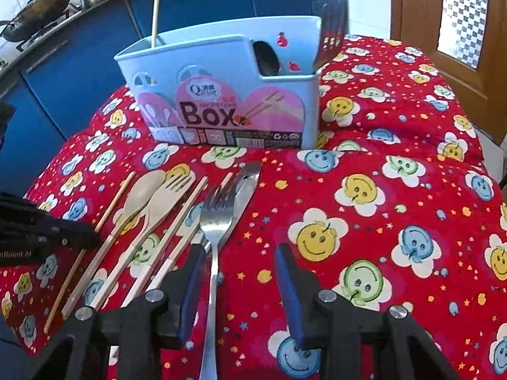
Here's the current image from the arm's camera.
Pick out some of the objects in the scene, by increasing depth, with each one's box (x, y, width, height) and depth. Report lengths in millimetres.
- wooden chopstick: [121, 177, 87, 130], 153 mm
- light blue plastic box: [114, 16, 207, 133], 156 mm
- wooden chopstick: [146, 222, 54, 69], 162 mm
- black spoon: [252, 40, 29, 36], 202 mm
- wooden spoon: [61, 170, 105, 148], 215 mm

